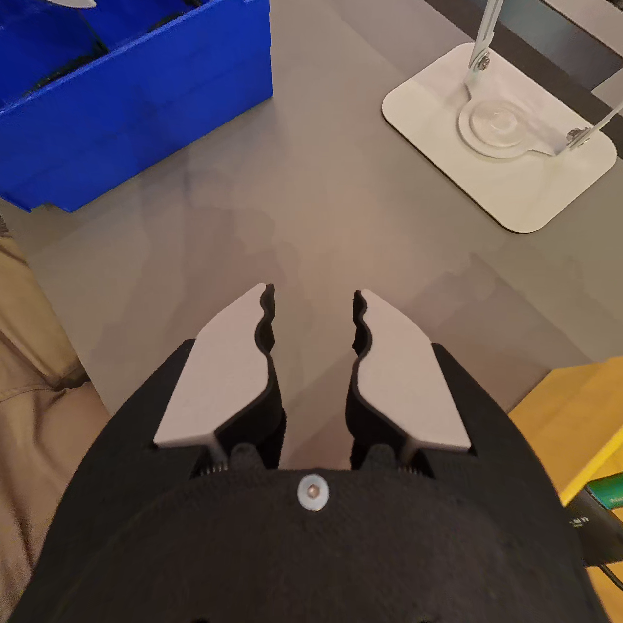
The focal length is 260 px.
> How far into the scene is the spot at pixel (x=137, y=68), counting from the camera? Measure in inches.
Approximately 8.4 inches
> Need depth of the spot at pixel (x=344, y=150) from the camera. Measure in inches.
Approximately 11.7 inches
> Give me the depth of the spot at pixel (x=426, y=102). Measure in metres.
Approximately 0.306 metres
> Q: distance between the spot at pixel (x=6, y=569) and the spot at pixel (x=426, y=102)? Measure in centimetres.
Approximately 58.8 centimetres
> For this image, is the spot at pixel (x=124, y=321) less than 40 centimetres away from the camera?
Yes
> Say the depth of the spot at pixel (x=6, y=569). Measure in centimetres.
Approximately 21.0 centimetres
